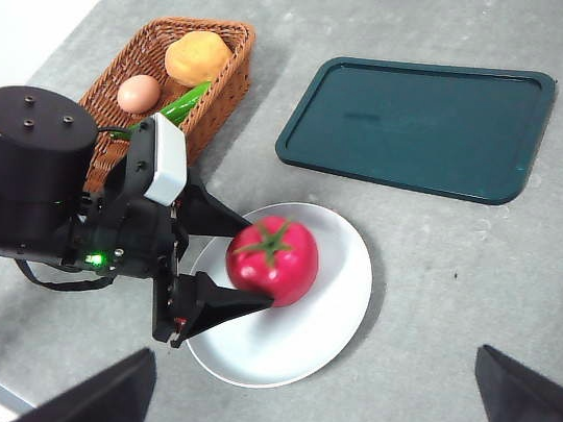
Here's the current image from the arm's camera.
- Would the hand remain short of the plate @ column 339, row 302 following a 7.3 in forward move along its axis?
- yes
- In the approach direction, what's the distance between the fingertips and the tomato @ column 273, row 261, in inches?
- 10 in
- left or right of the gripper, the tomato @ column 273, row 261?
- left
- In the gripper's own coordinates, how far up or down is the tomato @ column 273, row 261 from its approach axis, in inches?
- down: 3 in
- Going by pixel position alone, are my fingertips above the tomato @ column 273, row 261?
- no
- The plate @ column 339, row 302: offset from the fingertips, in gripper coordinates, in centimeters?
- right: 2 cm, down: 12 cm and forward: 27 cm
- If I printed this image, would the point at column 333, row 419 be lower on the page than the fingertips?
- yes
